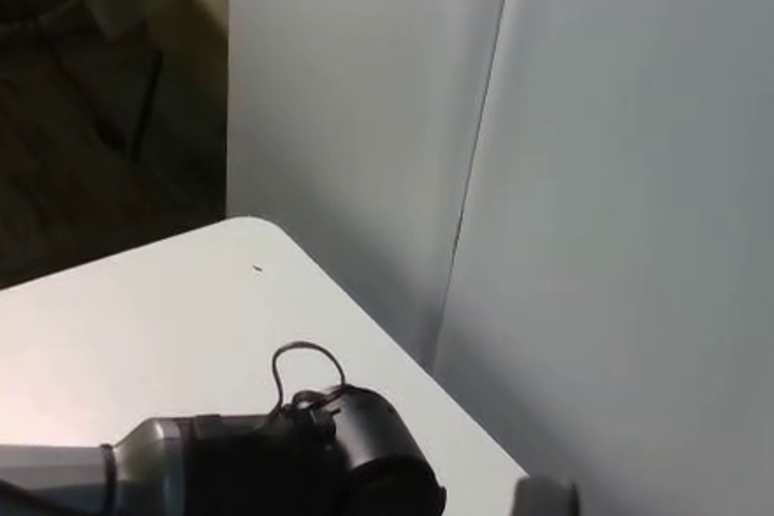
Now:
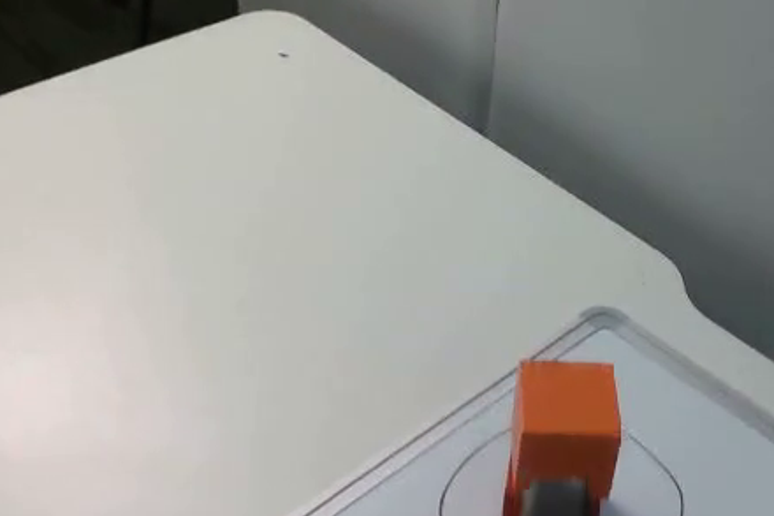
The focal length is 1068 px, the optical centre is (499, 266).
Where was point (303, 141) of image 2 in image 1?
[262, 367]
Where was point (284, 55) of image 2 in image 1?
[258, 268]
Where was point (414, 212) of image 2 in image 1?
hidden
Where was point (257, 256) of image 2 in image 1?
hidden
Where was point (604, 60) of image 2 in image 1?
[540, 331]
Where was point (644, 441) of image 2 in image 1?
out of view
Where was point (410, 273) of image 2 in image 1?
out of view
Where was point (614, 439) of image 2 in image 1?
out of view
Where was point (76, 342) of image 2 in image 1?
out of view
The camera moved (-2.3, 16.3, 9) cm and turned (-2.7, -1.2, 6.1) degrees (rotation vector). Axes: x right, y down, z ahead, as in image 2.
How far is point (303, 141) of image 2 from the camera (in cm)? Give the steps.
Same point in image 1: (262, 367)
Lens distortion: small
With the camera's turn undone = (262, 367) rotated by (2.7, 1.2, -6.1) degrees = (295, 339)
Parallax in y = 339 - 141 = 198 px
Pixels from centre = 339 - 266 = 73 px
Depth = (focal length * move down - pixels from centre * move ahead) / parallax = (1068 * 16.3 - 73 * 9) / 198 = (17408.4 - 657) / 198 = 16751.4 / 198 = 84.6 cm
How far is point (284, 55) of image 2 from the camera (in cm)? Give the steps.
Same point in image 1: (258, 268)
Lens distortion: small
With the camera's turn undone = (258, 268) rotated by (2.7, 1.2, -6.1) degrees = (280, 242)
Parallax in y = 242 - 55 = 187 px
Pixels from centre = 242 - 266 = -24 px
Depth = (focal length * move down - pixels from centre * move ahead) / parallax = (1068 * 16.3 - (-24) * 9) / 187 = (17408.4 - (-216)) / 187 = 17624.4 / 187 = 94.2 cm
